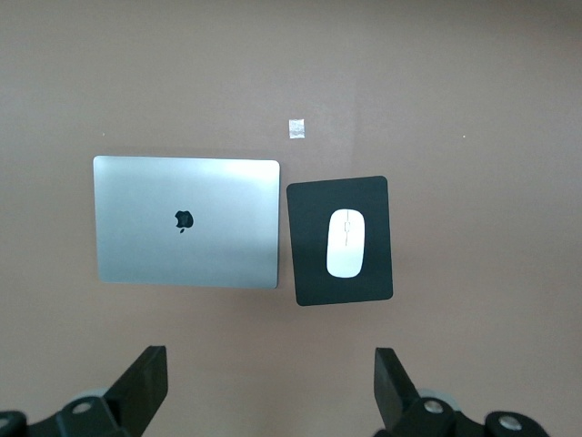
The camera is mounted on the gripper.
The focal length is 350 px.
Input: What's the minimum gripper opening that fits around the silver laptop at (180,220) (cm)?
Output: 20.9 cm.
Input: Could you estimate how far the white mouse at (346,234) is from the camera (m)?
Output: 0.581 m.
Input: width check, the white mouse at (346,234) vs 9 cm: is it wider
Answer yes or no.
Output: No.
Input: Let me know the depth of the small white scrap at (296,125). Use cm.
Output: 56.1 cm.
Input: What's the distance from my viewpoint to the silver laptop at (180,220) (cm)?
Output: 57.9 cm.
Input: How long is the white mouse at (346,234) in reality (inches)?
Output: 4.5 in.
